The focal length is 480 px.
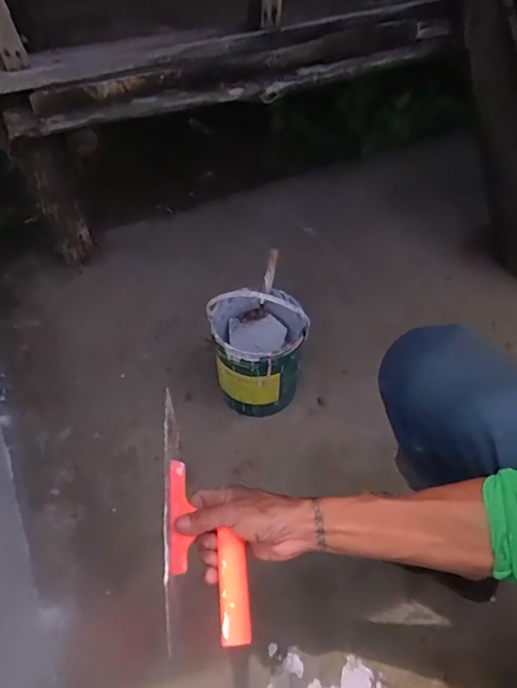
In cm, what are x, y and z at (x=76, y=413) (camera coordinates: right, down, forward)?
(-37.0, 14.2, 97.9)

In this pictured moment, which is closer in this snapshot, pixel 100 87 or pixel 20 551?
pixel 20 551

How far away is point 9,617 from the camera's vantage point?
0.684m

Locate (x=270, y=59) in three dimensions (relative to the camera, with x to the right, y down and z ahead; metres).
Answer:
(0.026, -0.599, 1.014)

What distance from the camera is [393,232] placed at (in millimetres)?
1570

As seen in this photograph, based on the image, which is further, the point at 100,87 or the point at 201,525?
the point at 100,87

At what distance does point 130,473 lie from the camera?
0.902 metres

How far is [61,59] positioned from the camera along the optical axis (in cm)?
87.1

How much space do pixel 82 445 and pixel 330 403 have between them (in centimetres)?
50.7

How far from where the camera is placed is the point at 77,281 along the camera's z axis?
1140mm

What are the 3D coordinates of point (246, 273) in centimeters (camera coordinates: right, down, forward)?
(-2.9, -17.4, 118.8)

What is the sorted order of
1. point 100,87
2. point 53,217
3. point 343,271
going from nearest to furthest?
point 100,87
point 53,217
point 343,271

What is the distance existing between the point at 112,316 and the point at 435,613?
86.4 centimetres

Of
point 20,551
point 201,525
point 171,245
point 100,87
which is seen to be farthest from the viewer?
point 171,245

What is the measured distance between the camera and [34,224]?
1.303 meters

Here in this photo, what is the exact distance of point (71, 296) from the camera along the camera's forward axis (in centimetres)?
110.5

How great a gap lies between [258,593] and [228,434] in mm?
283

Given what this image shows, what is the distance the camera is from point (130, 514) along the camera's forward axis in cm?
84.1

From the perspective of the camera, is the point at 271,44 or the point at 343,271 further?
the point at 343,271

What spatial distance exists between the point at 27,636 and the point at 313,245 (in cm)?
117.8

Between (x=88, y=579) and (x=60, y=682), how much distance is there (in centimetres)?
13.7

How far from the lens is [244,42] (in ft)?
3.204

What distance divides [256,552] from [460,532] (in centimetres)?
19.5
